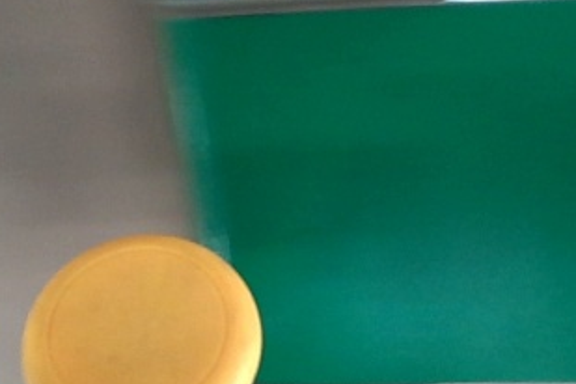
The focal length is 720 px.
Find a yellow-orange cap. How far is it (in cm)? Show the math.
Position in the image: (142, 334)
Endpoints: (23, 348), (260, 348)
Apparent size = 260 - 23 = 237 px
Physical size ≈ 3.9 cm
Distance = focal length × physical size / apparent size = 720 × 3.9 / 237 = 11.8 cm
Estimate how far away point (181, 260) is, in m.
0.127
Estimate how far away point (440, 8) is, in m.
0.182
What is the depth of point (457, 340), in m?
0.246
